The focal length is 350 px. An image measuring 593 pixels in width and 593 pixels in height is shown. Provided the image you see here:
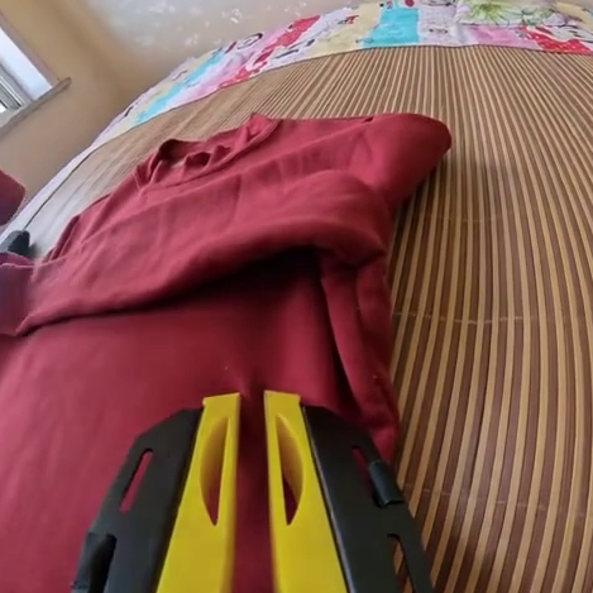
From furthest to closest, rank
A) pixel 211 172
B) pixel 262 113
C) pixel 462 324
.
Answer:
pixel 262 113
pixel 211 172
pixel 462 324

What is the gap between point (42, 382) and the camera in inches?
9.76

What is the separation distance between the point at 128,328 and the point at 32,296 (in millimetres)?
215

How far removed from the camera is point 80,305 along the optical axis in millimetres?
292

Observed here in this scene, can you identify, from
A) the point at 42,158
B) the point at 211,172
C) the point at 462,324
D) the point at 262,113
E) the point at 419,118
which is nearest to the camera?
the point at 462,324

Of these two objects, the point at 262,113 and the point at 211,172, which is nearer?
the point at 211,172

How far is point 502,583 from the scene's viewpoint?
9.5 centimetres

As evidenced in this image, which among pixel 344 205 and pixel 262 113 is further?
pixel 262 113

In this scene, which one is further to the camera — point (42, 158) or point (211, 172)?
point (42, 158)

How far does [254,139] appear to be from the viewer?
1.329 feet

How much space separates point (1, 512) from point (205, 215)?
0.30 meters

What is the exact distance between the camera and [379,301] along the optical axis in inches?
7.30

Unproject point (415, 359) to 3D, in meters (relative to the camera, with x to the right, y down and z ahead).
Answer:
(0.063, 0.030, 0.180)

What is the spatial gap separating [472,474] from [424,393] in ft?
0.15

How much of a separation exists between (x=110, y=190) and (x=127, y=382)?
558 mm

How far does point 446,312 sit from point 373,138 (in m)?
0.16

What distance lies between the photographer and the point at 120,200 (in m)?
0.47

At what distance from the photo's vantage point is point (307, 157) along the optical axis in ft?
0.99

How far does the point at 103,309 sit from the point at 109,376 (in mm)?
79

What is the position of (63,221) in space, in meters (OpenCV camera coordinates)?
(-0.482, -0.190, 0.662)

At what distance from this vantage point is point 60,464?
18.5cm

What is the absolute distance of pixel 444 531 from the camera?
0.386ft

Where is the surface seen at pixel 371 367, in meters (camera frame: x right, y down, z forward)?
(0.036, 0.032, 0.163)
